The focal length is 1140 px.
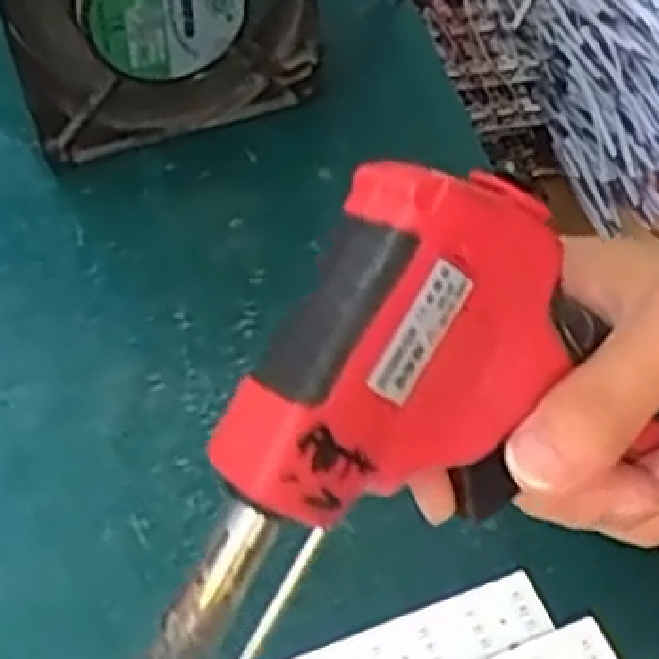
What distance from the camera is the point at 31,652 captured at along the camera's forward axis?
1.115ft

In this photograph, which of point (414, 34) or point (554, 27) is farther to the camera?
point (554, 27)

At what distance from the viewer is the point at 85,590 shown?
352 mm

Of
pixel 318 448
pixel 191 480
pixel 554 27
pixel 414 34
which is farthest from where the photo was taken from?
pixel 554 27

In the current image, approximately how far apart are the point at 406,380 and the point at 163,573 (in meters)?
0.14

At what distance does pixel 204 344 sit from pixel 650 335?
18.4 cm

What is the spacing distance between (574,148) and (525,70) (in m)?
0.09

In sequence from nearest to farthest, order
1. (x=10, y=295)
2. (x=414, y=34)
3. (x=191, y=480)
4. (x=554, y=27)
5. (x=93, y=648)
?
(x=93, y=648) < (x=191, y=480) < (x=10, y=295) < (x=414, y=34) < (x=554, y=27)

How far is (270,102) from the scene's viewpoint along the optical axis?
48.4 centimetres

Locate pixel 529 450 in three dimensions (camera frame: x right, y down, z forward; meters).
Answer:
(0.047, 0.028, 0.267)

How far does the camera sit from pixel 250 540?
0.25 meters

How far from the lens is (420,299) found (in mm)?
248

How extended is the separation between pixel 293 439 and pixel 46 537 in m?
0.15

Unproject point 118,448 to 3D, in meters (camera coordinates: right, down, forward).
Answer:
(-0.070, 0.039, 0.383)

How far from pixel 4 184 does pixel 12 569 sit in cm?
17.5

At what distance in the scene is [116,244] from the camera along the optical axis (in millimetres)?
441

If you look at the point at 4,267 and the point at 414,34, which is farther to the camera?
the point at 414,34

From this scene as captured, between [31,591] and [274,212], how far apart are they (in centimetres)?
17.3

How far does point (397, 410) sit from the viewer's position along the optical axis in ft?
0.84

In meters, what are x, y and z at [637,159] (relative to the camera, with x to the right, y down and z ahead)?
(0.265, -0.146, 0.964)

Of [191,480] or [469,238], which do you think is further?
[191,480]

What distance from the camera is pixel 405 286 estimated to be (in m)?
0.24

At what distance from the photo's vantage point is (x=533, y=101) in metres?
0.98
